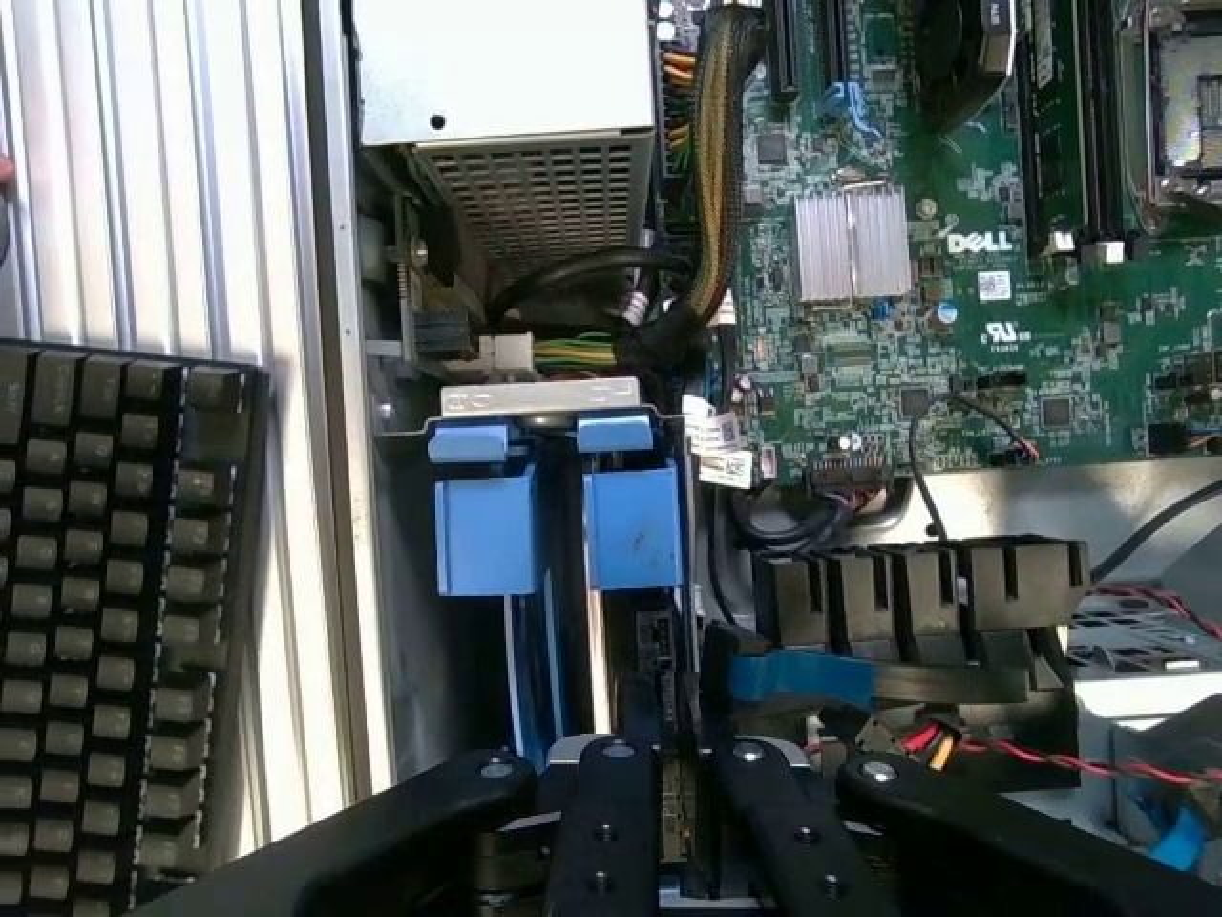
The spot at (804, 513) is 2 cm above the work surface.
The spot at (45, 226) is 0 cm above the work surface.
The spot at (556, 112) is 17 cm above the work surface.
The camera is 33 cm above the work surface.
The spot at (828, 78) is 2 cm above the work surface.
